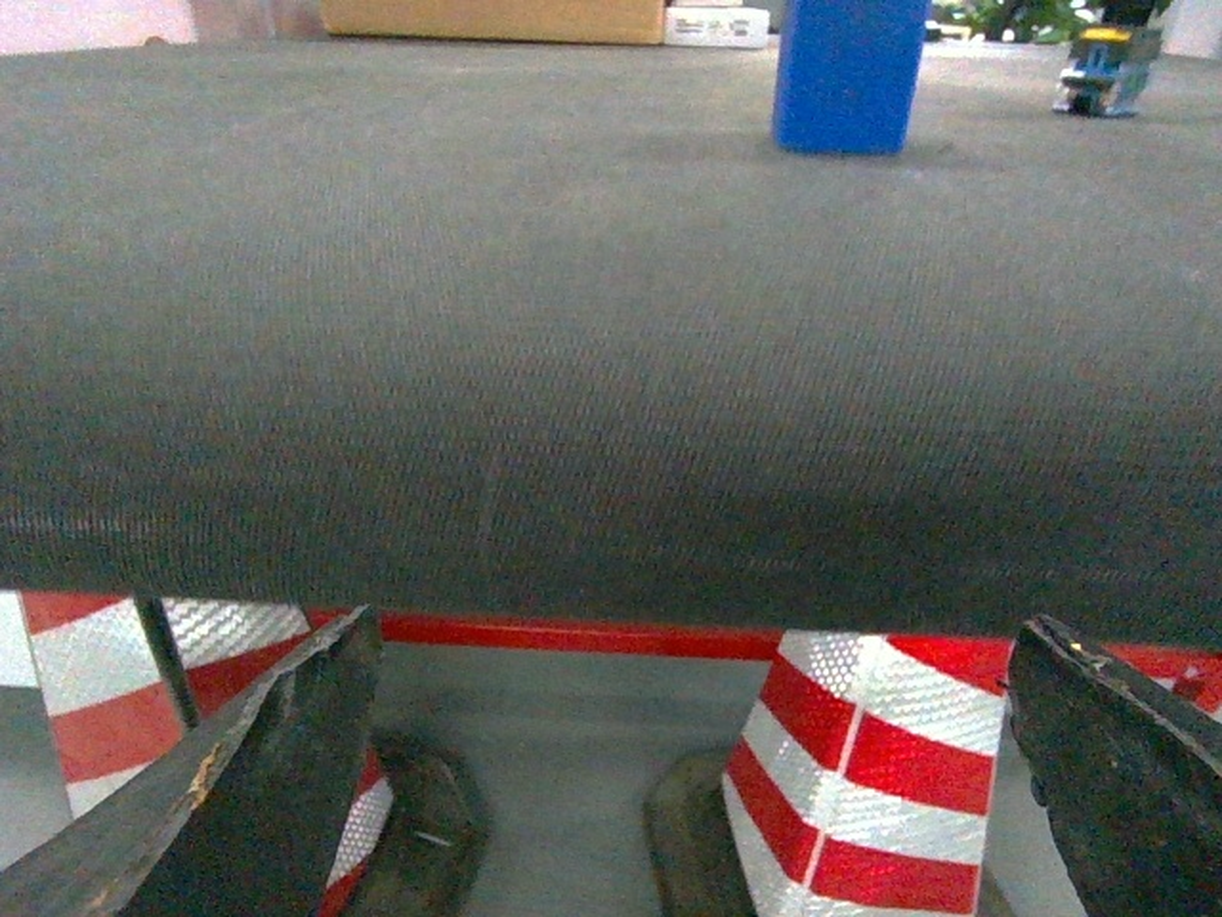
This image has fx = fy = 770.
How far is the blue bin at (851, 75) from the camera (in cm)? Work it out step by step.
Physical size ~ 4.8 cm
Endpoints: (779, 73), (914, 78)
Size in pixels = sqrt((914 - 779)**2 + (78 - 73)**2) = 135 px
Depth = focal length * physical size / size in pixels = 770 * 4.8 / 135 = 27.4 cm
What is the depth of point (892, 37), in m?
0.26
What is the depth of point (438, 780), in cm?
84.5
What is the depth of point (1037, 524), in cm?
15.4
